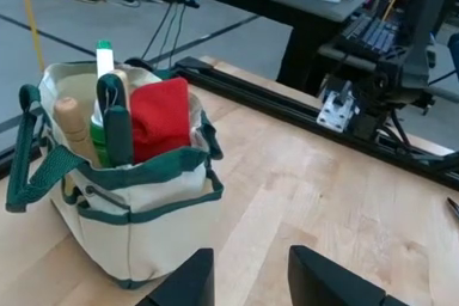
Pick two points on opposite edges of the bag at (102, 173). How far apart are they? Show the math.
True span: about 15.8 cm
Edges: (15, 155), (219, 198)
Span in the image = sqrt((219 - 15)^2 + (198 - 155)^2) = 208 px
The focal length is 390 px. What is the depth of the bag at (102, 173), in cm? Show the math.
Distance = focal length * true span / span in the image = 390 * 15.8 / 208 = 29.6 cm
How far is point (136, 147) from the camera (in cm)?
32.6
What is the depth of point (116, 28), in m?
3.559
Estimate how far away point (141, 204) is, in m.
0.284
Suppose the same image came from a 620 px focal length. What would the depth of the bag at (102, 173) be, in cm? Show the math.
Distance = focal length * true span / span in the image = 620 * 15.8 / 208 = 47.1 cm
